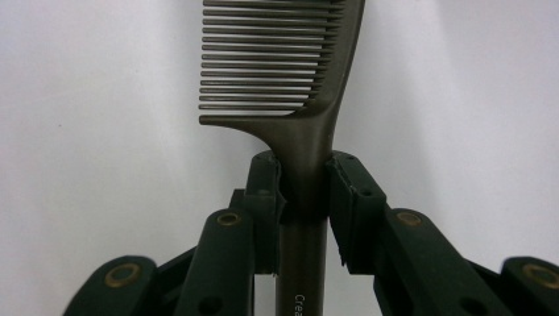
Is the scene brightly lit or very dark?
Brightly lit

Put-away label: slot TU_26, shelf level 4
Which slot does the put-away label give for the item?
The label gives slot TU_26.

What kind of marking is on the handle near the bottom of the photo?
There is light-coloured lettering that runs along the handle.

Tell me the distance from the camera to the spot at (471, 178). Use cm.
The estimated depth of the spot at (471, 178) from the camera is 15.0 centimeters.

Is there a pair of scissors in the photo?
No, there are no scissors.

